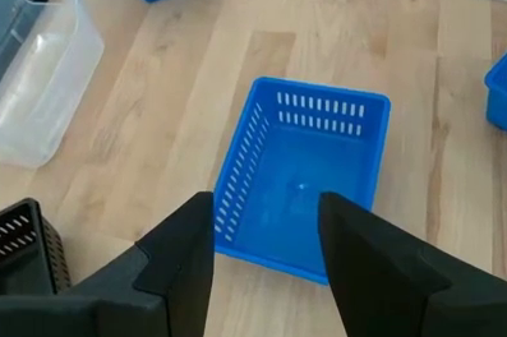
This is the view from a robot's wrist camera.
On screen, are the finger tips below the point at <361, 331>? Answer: No
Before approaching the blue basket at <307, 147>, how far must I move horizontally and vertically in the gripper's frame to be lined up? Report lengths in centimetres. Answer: right: 5.9 and down: 7.8
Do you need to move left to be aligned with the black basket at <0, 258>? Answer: Yes
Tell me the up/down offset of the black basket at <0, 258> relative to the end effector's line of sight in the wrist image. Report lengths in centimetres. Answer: down: 17.4
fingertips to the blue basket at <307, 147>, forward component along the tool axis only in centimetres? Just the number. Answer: 25.3
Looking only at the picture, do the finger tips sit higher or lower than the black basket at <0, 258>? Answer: Higher
